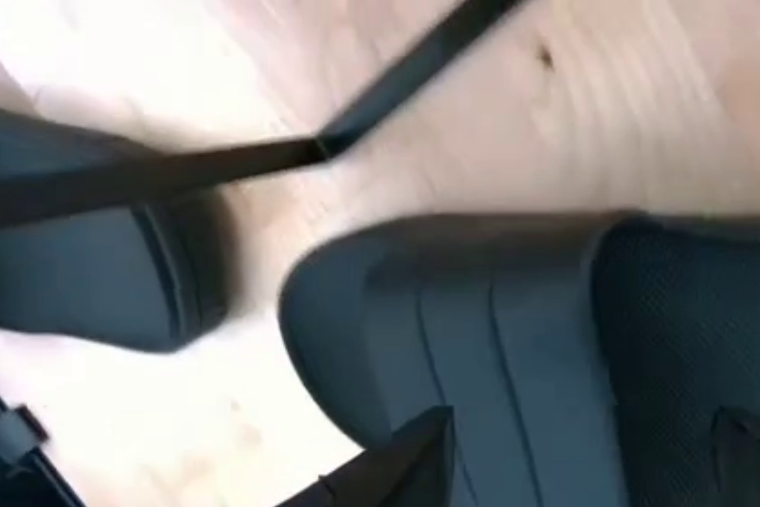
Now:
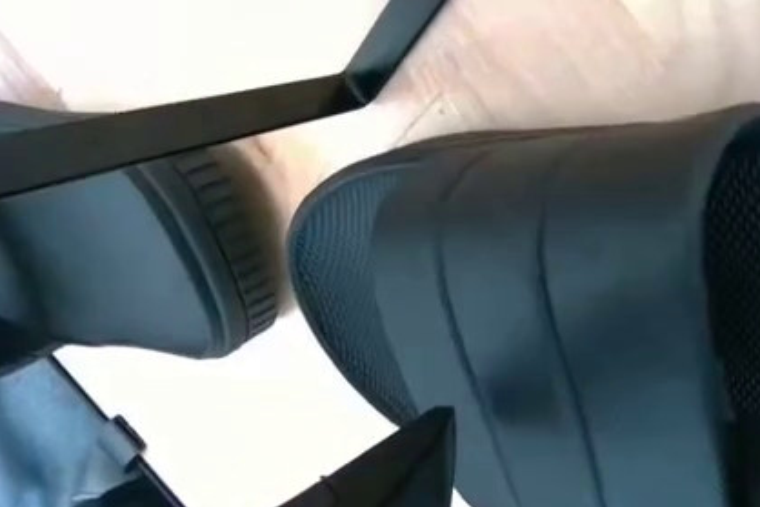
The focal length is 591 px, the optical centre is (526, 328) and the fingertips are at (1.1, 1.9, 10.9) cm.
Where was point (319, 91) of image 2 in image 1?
[296, 150]
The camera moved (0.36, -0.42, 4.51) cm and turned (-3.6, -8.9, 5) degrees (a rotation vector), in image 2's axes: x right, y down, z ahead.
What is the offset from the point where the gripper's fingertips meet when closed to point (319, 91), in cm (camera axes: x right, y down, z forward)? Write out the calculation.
In image 1: (296, 150)
Lens distortion: small
With the camera's turn undone = (296, 150) rotated by (3.6, 8.9, -5) degrees = (377, 135)
Shift in x = 377 - 319 = 58 px
Pixels from centre = 377 - 526 = -149 px
Depth = (focal length * move right - pixels from centre * move ahead) / shift = (591 * 0.36 - (-149) * 4.51) / 58 = (212.76 - (-671.99)) / 58 = 884.75 / 58 = 15.3 cm
Right of the camera = (x - centre x) * depth / focal length = (319 - 526) * 15.3 / 591 = -5.4 cm
Down from the camera = (y - centre y) * depth / focal length = (91 - 328) * 15.3 / 591 = -6.1 cm
From the fingertips = (right, down, depth) - fingertips = (-5.4, -6.1, 15.3) - (1.1, 1.9, 10.9) = (-6.5, -8.0, 4.4) cm
Would closing now pinch that exact spot? no
